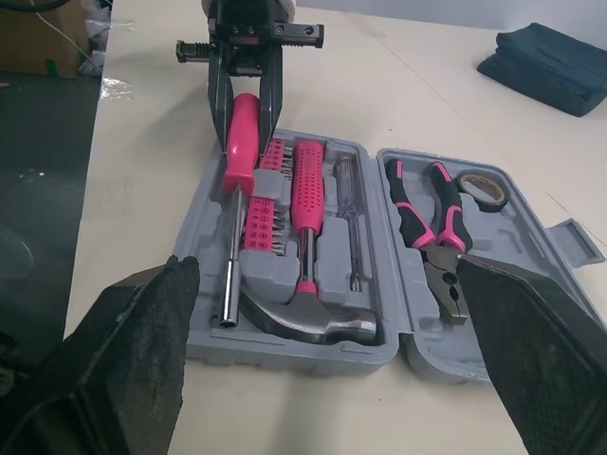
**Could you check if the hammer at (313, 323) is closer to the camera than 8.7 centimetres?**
no

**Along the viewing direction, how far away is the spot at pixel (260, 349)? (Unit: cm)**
16.8 centimetres

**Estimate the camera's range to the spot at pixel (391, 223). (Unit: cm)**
23.8 centimetres

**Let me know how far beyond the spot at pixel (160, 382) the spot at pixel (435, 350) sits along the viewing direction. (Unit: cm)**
12.8 centimetres

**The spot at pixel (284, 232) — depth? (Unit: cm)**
23.0 centimetres

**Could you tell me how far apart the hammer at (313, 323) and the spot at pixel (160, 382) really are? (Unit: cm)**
11.4 centimetres

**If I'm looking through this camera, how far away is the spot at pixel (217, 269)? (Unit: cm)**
20.0 centimetres

